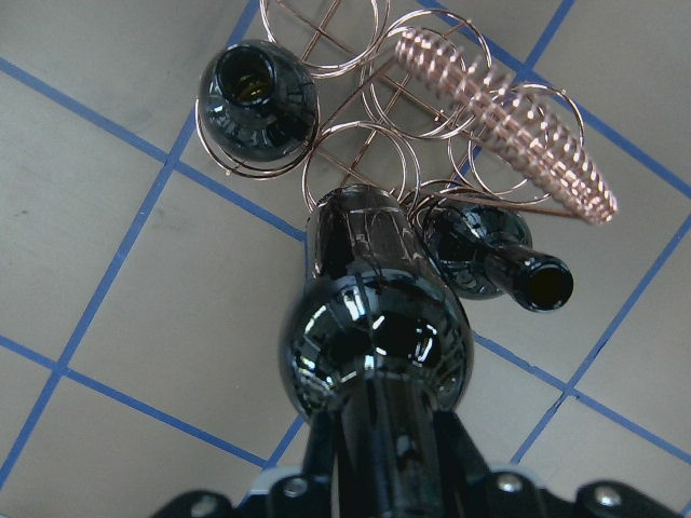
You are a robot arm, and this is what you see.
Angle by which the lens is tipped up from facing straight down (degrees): 15
